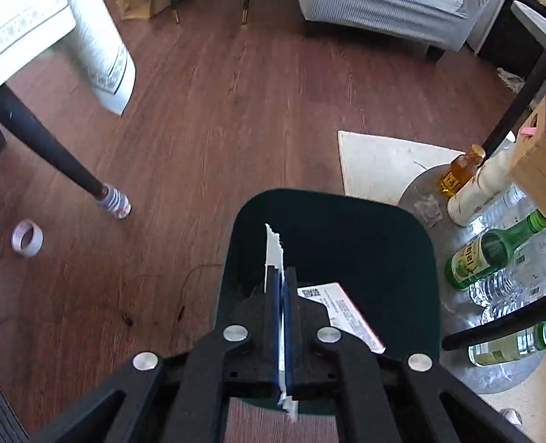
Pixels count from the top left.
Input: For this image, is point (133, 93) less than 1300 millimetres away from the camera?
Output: yes
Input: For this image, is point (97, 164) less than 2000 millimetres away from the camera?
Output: yes
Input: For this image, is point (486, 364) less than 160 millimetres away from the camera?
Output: no
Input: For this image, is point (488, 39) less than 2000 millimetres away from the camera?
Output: yes
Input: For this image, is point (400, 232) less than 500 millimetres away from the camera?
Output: yes
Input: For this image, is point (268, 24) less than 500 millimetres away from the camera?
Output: no
